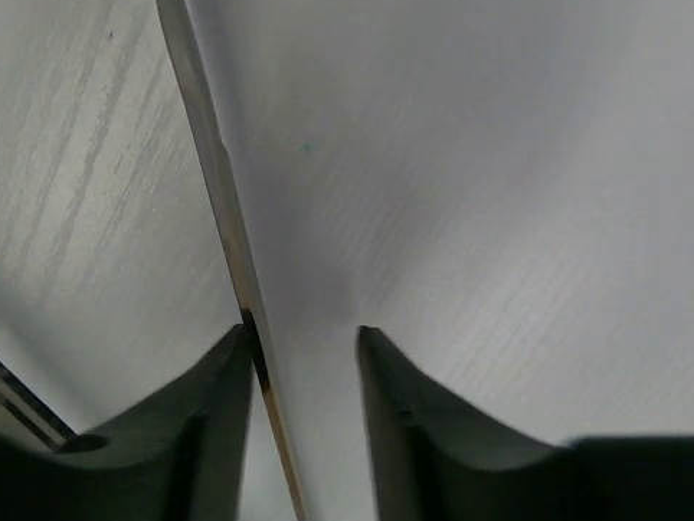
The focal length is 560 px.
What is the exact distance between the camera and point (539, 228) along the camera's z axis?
0.16 m

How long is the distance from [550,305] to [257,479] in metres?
0.10

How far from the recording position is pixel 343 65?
0.445ft

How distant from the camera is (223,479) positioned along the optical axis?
10.1 cm

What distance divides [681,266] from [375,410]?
105 millimetres

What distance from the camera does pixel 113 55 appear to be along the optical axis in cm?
12.7

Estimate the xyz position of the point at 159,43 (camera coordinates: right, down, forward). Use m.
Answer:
(-0.043, -0.050, 0.128)

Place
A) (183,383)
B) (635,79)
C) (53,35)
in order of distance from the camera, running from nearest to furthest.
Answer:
(183,383) < (53,35) < (635,79)

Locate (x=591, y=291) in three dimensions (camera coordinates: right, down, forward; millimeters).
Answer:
(71, 9, 166)

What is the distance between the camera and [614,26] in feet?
0.47

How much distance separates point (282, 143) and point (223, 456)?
0.08m

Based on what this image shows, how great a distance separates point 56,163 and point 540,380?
0.15m

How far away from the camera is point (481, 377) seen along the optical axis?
0.17 metres

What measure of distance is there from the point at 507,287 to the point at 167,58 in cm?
10.8

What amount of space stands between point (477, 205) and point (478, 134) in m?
0.02

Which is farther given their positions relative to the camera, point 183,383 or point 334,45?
point 334,45

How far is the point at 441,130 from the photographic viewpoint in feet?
0.47

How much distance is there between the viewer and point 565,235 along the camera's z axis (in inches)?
6.26

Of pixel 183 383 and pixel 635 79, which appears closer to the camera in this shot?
pixel 183 383

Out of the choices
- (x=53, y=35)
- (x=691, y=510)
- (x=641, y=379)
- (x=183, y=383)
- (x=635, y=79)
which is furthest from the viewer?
(x=641, y=379)

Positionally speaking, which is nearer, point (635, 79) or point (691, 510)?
point (691, 510)

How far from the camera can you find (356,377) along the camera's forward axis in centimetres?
16.6

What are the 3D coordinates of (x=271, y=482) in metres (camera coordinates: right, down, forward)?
(-0.024, 0.070, 0.174)
